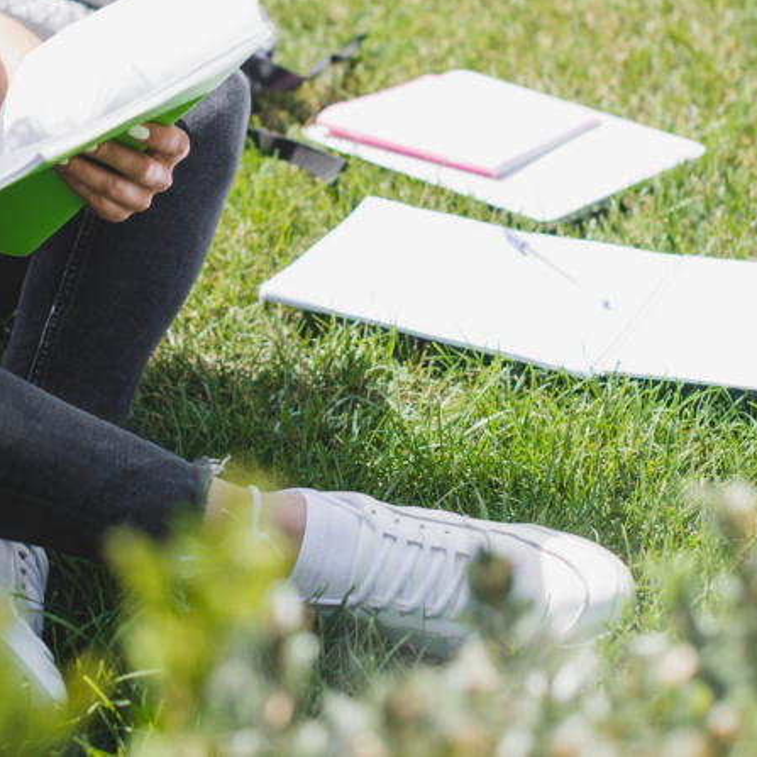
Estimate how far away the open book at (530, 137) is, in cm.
272.6
